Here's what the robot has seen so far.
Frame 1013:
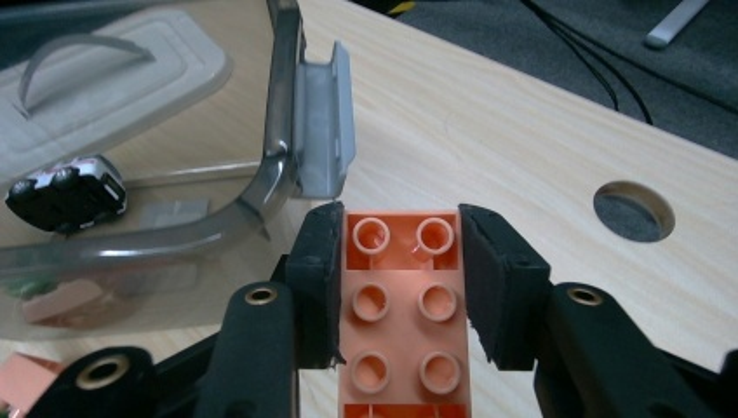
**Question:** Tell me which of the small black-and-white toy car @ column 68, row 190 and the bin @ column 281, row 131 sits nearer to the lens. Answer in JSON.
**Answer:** {"value": "bin"}

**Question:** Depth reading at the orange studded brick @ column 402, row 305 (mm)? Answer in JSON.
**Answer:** {"value_mm": 92}

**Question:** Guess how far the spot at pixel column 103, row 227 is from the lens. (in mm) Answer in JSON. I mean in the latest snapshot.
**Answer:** {"value_mm": 279}

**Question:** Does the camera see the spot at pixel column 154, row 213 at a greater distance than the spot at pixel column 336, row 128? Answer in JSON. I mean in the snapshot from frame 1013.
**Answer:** {"value": true}

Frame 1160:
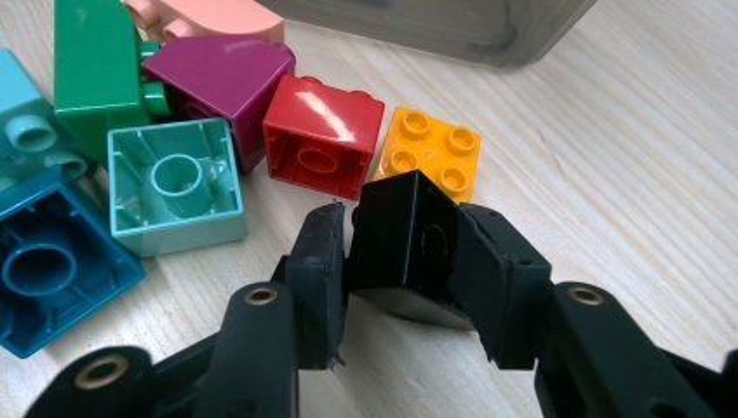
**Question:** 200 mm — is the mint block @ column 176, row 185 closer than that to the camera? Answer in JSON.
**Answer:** {"value": true}

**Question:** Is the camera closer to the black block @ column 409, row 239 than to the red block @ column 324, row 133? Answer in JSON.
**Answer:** {"value": true}

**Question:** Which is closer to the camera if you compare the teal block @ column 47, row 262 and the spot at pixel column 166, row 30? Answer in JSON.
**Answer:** {"value": "teal block @ column 47, row 262"}

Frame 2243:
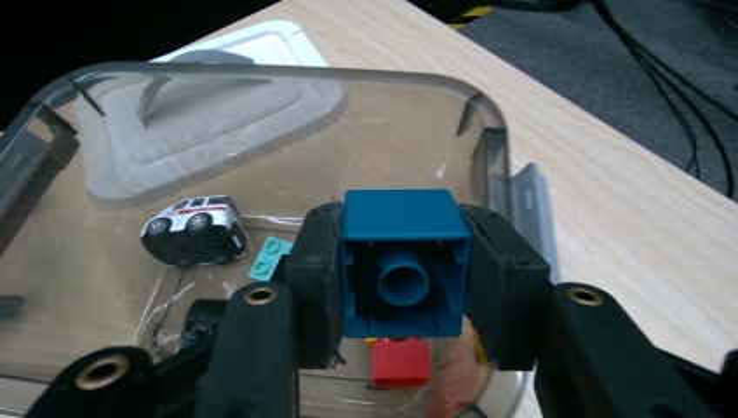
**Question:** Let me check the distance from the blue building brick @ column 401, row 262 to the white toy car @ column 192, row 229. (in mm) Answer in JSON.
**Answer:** {"value_mm": 198}

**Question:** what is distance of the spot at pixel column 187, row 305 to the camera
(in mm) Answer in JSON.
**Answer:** {"value_mm": 265}

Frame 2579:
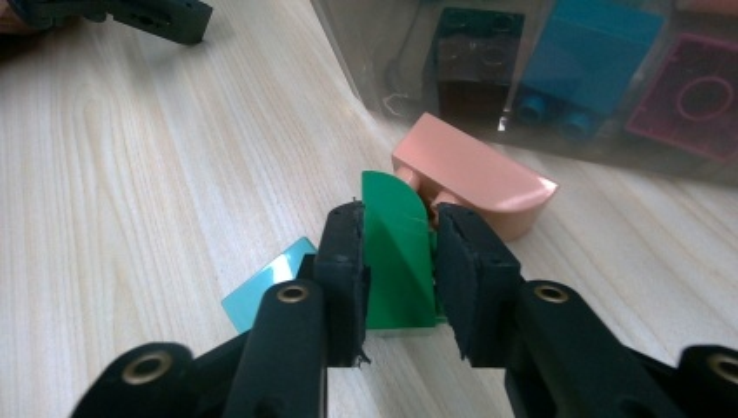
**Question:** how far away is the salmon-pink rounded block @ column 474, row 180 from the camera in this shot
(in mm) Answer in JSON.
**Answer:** {"value_mm": 114}

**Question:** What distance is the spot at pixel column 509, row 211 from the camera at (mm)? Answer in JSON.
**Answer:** {"value_mm": 110}

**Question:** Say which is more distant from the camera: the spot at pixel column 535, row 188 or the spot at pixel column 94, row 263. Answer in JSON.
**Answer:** {"value": "spot at pixel column 94, row 263"}

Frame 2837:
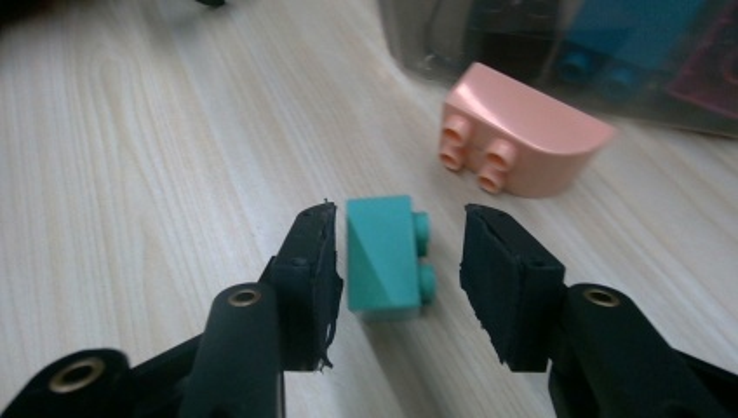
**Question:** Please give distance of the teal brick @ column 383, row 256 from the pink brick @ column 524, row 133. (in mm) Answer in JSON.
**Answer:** {"value_mm": 58}

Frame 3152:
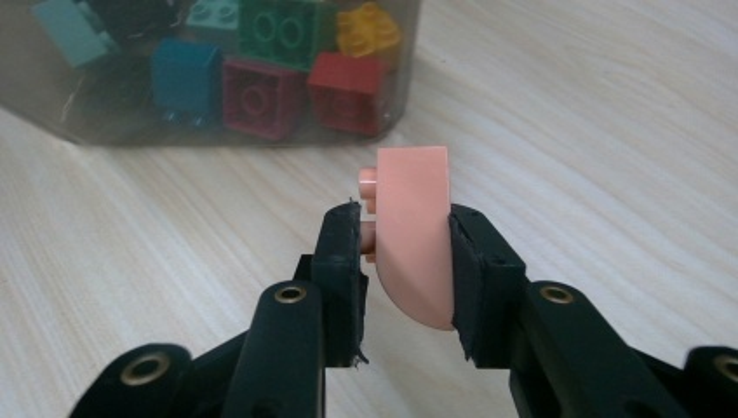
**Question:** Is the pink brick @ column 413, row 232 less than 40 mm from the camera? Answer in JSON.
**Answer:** {"value": false}

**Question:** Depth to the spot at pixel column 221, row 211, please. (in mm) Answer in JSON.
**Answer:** {"value_mm": 187}

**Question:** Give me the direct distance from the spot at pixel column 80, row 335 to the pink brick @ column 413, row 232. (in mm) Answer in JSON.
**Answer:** {"value_mm": 165}

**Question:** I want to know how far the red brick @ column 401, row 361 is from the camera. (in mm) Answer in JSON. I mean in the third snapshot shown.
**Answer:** {"value_mm": 206}

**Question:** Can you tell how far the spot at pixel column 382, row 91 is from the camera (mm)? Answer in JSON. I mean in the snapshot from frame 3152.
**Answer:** {"value_mm": 164}

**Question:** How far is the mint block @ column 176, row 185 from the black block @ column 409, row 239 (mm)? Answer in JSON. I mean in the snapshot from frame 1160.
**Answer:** {"value_mm": 73}

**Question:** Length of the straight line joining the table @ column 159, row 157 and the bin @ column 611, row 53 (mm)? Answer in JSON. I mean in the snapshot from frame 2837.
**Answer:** {"value_mm": 180}

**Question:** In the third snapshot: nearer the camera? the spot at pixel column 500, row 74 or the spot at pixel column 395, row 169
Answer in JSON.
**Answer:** {"value": "spot at pixel column 395, row 169"}

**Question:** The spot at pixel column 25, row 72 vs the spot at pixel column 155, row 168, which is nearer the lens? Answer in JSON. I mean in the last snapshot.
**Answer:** {"value": "spot at pixel column 25, row 72"}

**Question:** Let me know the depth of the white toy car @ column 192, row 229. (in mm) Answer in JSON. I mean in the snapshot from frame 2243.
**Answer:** {"value_mm": 243}

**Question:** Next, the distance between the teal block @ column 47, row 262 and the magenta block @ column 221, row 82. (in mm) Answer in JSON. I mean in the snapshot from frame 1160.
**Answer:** {"value_mm": 64}

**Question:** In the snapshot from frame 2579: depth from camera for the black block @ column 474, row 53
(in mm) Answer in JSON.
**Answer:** {"value_mm": 114}

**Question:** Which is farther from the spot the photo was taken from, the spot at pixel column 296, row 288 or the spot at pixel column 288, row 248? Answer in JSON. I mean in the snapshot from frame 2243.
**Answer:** {"value": "spot at pixel column 288, row 248"}

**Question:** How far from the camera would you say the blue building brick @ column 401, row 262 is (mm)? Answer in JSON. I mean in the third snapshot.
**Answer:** {"value_mm": 86}

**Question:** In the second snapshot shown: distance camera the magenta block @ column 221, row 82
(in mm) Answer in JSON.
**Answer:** {"value_mm": 107}

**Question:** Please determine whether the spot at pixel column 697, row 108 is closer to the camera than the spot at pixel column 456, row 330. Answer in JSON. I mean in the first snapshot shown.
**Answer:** {"value": false}

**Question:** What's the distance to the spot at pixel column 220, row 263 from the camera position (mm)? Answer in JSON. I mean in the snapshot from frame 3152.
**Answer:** {"value_mm": 176}

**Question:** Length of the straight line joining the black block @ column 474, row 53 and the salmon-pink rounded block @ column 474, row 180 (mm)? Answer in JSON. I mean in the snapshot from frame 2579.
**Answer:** {"value_mm": 39}

